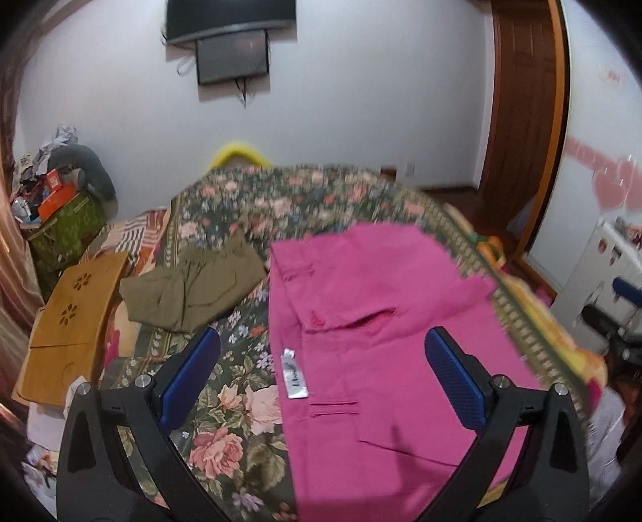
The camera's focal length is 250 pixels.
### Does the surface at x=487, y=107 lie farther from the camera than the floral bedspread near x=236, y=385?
yes

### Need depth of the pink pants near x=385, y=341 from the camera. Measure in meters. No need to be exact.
0.29 meters

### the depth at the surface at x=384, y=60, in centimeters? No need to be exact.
119 centimeters

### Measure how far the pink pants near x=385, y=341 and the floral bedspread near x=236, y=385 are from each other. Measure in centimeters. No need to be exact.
19 centimeters

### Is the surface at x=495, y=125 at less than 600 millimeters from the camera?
no

